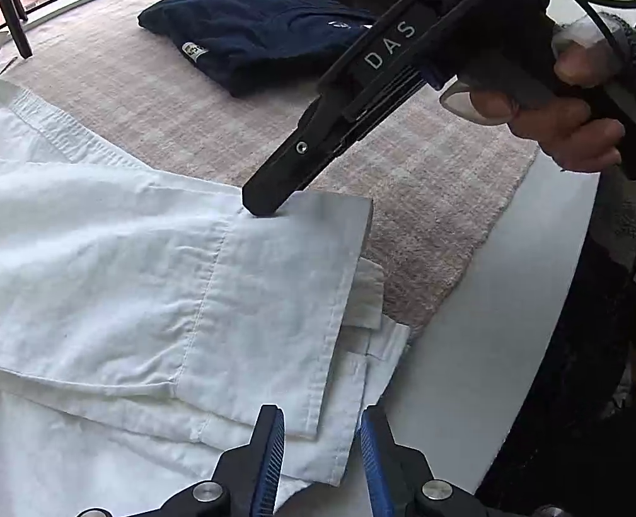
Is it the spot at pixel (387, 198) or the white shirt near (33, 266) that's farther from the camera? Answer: spot at pixel (387, 198)
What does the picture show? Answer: A hand-held black gripper marked "DAS" touches a folded white garment on a table, with another gripper's jaws at the bottom edge.
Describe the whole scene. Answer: A folded white garment lies on a pale pinkish checked cloth over a white table, with a folded navy garment behind it. At the upper right, a hand holds a black gripper labelled "DAS" with its tip on the white fabric. The two dark jaws of the camera's own gripper are at the bottom, near the garment's edge.
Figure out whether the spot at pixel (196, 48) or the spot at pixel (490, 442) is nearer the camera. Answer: spot at pixel (490, 442)
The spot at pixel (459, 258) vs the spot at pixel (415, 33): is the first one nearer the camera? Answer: no
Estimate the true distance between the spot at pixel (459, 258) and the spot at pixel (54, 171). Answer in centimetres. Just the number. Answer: 27.7
